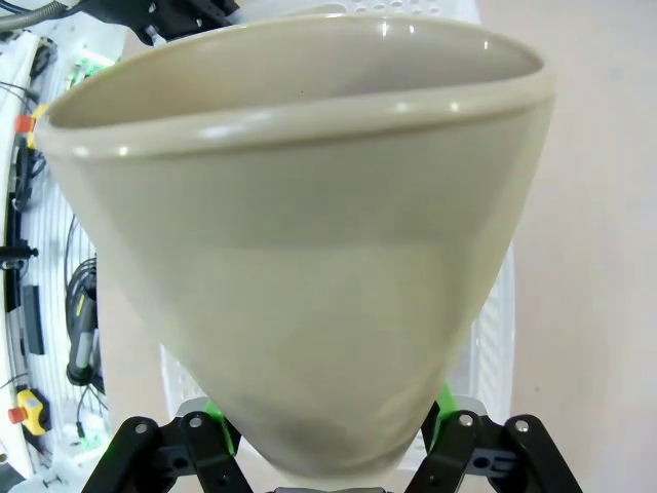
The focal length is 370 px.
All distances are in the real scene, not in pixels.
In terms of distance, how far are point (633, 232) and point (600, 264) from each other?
0.122ft

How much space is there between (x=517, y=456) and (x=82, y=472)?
65.6 centimetres

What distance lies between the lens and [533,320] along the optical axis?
0.22 m

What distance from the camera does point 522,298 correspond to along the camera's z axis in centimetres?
22.5

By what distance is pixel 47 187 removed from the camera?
607mm

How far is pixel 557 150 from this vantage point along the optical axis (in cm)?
21.7

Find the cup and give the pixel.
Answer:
(297, 236)

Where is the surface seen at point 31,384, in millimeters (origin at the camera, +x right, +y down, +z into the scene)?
(-701, 294, 641)

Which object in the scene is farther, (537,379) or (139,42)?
(139,42)

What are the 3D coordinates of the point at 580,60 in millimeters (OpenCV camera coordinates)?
(189, -150, 207)

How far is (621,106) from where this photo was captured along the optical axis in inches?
7.80

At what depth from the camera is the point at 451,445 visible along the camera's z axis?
3.41 inches

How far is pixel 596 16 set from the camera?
0.20m

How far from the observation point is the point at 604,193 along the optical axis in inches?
8.11

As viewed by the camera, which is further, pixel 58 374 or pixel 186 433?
pixel 58 374

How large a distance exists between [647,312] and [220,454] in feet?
0.90

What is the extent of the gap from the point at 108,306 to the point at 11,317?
60.5cm

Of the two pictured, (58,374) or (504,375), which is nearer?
(504,375)
